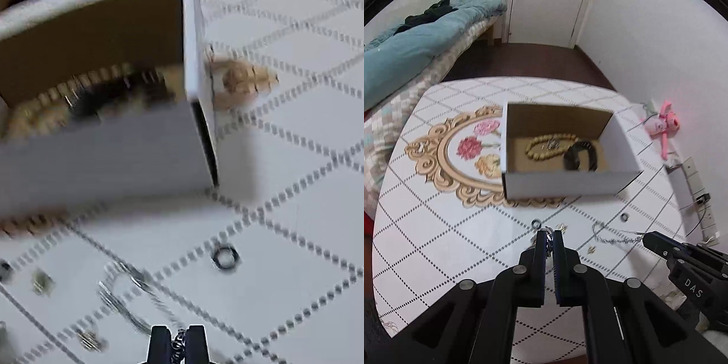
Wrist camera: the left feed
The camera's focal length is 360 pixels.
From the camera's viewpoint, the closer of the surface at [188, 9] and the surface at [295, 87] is the surface at [188, 9].
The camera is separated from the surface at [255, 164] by 203 mm.
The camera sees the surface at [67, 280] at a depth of 189 mm.
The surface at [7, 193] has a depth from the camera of 196 mm.
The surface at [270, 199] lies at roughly 189 mm from the camera.
